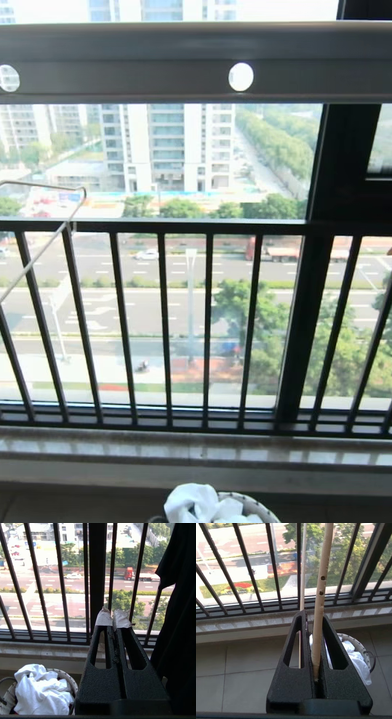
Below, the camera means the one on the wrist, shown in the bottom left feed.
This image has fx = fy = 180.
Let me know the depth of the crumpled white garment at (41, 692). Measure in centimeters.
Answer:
85.3 centimeters
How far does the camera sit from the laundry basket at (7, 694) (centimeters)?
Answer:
93.2 centimeters
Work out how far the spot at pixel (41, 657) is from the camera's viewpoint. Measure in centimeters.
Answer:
120.5 centimeters
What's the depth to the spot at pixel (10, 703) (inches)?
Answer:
36.7 inches
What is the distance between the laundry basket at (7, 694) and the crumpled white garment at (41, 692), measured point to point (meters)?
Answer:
0.225 meters
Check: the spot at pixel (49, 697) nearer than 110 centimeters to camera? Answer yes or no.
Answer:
yes
